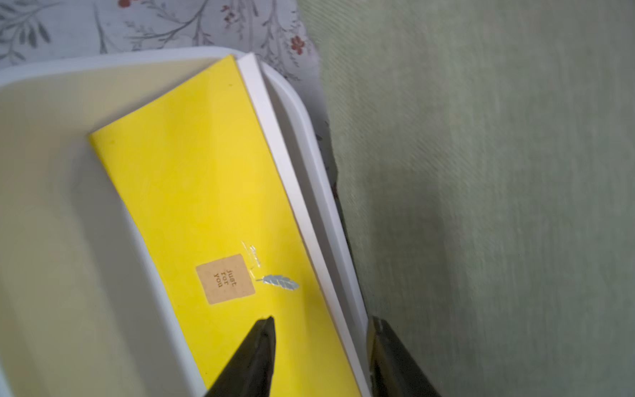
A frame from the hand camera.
The estimated depth of the spot at pixel [256, 155] from the camera is 13cm.
The z-distance from the camera to the spot at pixel [603, 58] is 13cm.
The z-distance from the camera to the spot at pixel [543, 8] is 13cm.
From the viewpoint of this photo, the spot at pixel [370, 297] is 16cm away.
The spot at pixel [376, 369] lies at roughly 9cm from the camera.
